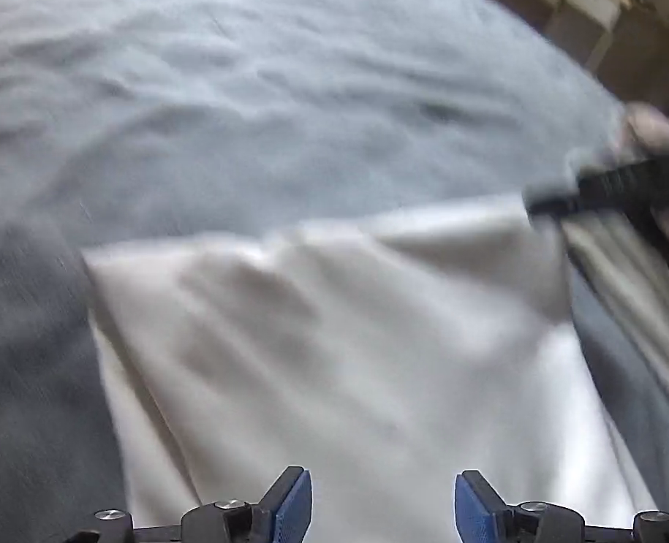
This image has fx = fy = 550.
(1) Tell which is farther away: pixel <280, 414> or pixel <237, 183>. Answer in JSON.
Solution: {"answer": "pixel <237, 183>"}
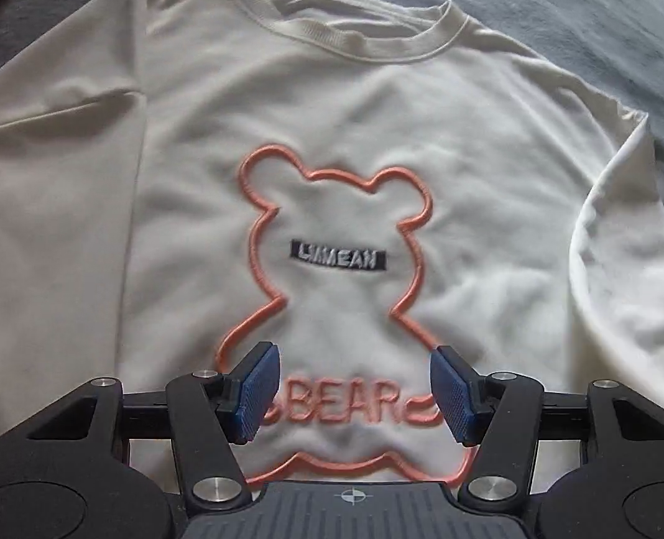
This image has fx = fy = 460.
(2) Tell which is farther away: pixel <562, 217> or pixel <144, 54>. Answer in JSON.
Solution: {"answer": "pixel <562, 217>"}
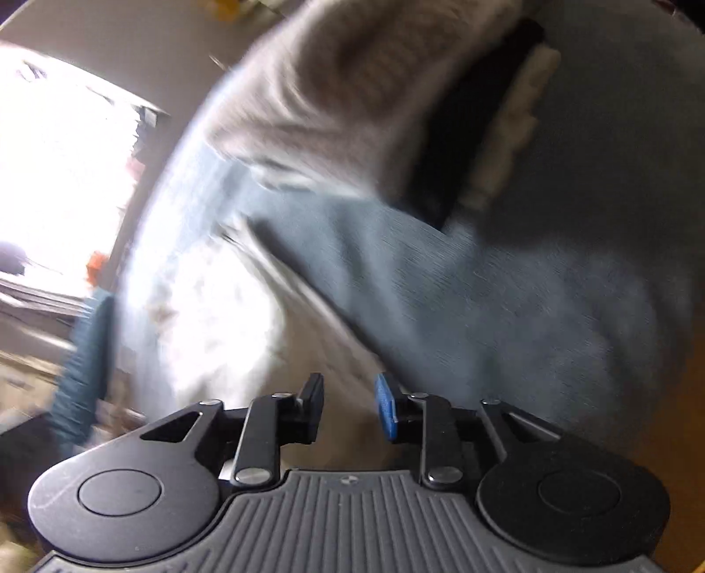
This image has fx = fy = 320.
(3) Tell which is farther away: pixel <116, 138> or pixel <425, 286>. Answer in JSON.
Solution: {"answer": "pixel <116, 138>"}
